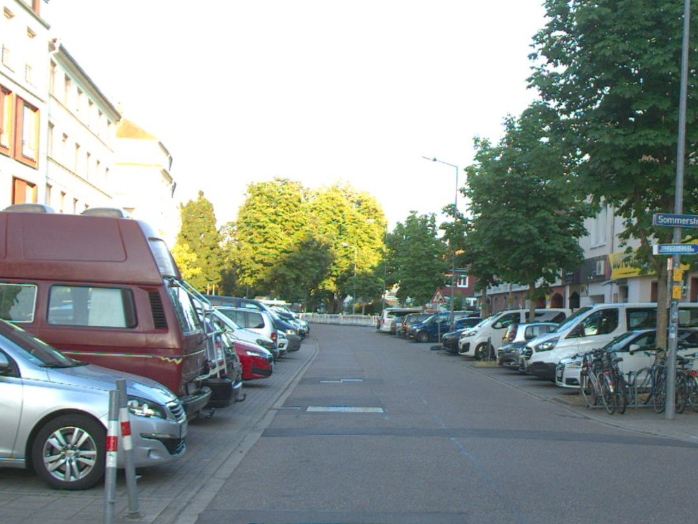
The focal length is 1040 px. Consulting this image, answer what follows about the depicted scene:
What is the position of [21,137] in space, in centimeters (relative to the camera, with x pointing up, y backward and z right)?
(541, -4893, -1498)

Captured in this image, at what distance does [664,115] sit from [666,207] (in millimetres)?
1812

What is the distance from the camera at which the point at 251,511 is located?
8442 millimetres

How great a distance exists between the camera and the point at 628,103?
19.6 meters

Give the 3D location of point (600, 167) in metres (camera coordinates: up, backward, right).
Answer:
(1.69, -19.33, 4.70)

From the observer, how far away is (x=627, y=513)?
27.6 feet

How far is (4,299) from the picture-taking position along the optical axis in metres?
11.6

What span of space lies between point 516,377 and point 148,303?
1963cm

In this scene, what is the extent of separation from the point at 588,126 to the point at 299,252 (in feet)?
158

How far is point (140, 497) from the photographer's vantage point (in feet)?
29.2

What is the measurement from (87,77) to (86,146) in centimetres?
464

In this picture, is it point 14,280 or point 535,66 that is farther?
point 535,66

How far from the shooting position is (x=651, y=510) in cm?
867

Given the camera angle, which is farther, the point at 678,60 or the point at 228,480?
the point at 678,60

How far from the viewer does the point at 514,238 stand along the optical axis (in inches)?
1346

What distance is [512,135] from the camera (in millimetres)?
35164

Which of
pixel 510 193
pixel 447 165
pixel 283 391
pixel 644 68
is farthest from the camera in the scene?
pixel 447 165

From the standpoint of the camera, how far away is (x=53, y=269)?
1166 centimetres

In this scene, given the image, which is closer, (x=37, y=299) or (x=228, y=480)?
(x=228, y=480)

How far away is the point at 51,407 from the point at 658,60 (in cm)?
1326

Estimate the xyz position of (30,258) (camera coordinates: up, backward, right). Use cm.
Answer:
(4, -1171, -350)

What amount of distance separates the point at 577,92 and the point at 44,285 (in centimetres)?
1176

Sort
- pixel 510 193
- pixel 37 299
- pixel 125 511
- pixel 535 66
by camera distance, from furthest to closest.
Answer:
pixel 510 193 → pixel 535 66 → pixel 37 299 → pixel 125 511
